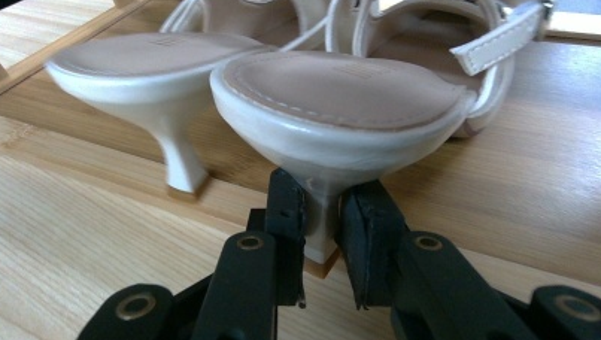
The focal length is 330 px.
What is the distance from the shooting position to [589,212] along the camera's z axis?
0.134 meters

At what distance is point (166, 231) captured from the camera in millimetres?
143

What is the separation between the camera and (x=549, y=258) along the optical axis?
0.401 ft

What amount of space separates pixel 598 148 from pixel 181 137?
19.0cm

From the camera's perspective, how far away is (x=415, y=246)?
0.070 m

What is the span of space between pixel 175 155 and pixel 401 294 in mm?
98

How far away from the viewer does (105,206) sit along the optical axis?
0.155 meters

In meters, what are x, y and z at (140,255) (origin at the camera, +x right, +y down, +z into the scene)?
(-0.068, 0.037, 0.136)

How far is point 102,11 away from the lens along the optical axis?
32.2cm

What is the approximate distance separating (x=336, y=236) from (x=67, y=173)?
0.495 feet

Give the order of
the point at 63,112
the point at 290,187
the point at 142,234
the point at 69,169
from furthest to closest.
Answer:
the point at 63,112, the point at 69,169, the point at 142,234, the point at 290,187

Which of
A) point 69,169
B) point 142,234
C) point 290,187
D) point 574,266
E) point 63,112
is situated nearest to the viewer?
point 290,187

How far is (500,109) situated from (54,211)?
9.35 inches

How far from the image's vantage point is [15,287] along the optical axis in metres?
0.130

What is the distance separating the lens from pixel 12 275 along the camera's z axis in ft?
0.436

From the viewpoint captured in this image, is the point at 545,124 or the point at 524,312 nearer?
the point at 524,312

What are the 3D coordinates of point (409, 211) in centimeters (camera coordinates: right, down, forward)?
(4.7, 1.8, 14.0)

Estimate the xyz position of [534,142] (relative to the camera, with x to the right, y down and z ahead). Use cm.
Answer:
(11.6, -1.4, 16.2)

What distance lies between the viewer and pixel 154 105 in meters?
0.102

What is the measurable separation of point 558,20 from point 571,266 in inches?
8.11

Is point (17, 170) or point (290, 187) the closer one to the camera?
point (290, 187)

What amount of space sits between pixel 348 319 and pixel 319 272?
2.3 centimetres

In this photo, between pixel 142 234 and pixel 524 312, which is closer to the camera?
pixel 524 312
